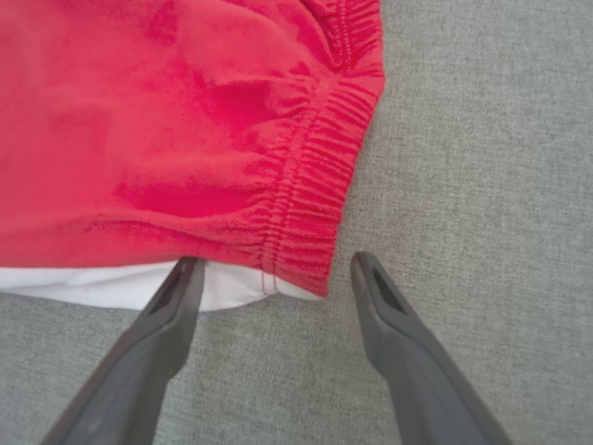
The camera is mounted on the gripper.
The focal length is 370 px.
<question>Quick one: the spot at <456, 107> or the spot at <100, 415>, which is farther out from the camera?</question>
<answer>The more distant is the spot at <456, 107>.</answer>
<question>What's the depth of the spot at <14, 234> in this frame?</question>
<answer>I'd say 12.7 cm.</answer>
<question>What's the z-distance of the spot at <414, 293> from the camera?</question>
<answer>Maybe 11.4 cm.</answer>
